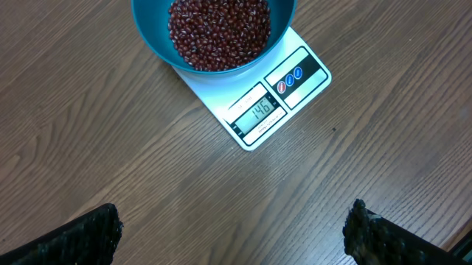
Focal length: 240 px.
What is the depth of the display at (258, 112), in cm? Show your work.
Actual span ≈ 5.3 cm
Opposite edges: (239, 128), (270, 102)
Apparent span = sqrt((270 - 239)^2 + (128 - 102)^2) = 40 px
Depth = focal length * actual span / apparent span = 240 * 5.3 / 40 = 31.8 cm
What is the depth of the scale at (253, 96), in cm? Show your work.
Actual span ≈ 15.3 cm
Opposite edges: (211, 112), (299, 36)
Apparent span = sqrt((299 - 211)^2 + (112 - 36)^2) = 116 px
Depth = focal length * actual span / apparent span = 240 * 15.3 / 116 = 31.7 cm
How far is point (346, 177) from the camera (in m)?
0.317
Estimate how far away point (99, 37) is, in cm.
35.3
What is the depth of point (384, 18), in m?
0.332
